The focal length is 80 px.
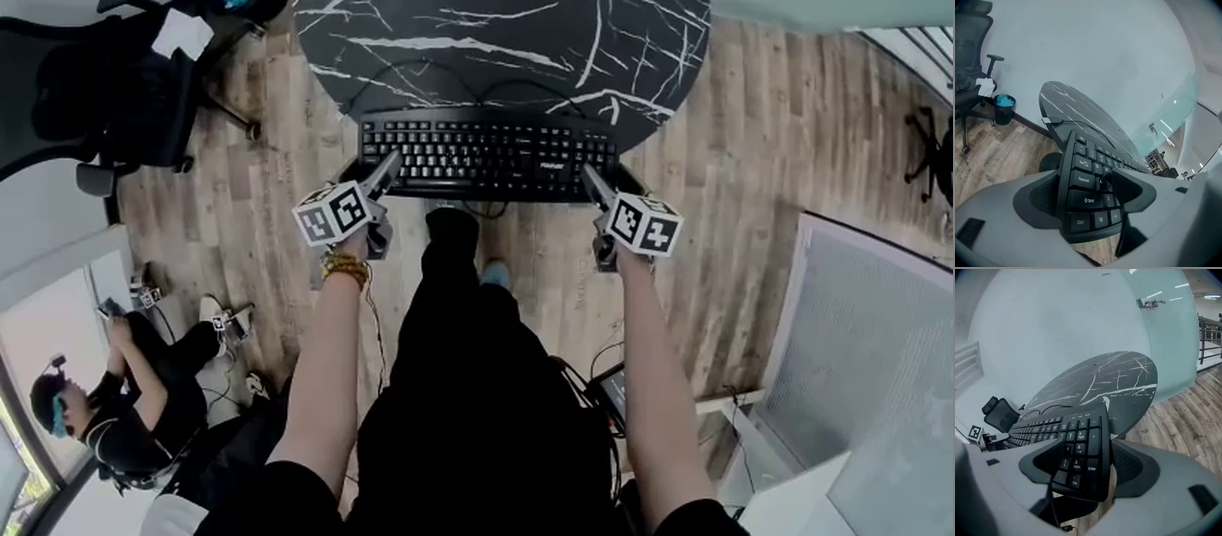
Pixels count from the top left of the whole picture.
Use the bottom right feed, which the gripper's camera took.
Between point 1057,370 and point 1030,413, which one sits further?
point 1057,370

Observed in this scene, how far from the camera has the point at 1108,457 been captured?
76 mm

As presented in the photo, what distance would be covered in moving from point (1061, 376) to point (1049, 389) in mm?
196

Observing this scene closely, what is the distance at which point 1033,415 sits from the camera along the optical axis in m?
0.31

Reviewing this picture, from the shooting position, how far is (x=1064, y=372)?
692 mm

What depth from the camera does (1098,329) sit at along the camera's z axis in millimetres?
534

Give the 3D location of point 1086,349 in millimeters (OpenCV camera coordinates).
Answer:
(-19, -494, 654)

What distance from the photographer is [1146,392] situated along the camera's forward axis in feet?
0.49

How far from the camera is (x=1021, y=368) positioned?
768 mm

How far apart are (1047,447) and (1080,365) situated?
2.096ft

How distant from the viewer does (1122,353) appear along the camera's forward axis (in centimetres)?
41.8

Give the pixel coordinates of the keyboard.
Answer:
[1080,436]

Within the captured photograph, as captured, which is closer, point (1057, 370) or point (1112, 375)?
point (1112, 375)

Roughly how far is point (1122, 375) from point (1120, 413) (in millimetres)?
151

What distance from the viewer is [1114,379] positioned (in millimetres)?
237

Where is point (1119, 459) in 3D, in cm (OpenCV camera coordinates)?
(3.2, 5.8, 6.7)

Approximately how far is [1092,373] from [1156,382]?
270 mm

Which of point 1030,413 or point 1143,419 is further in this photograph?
point 1143,419
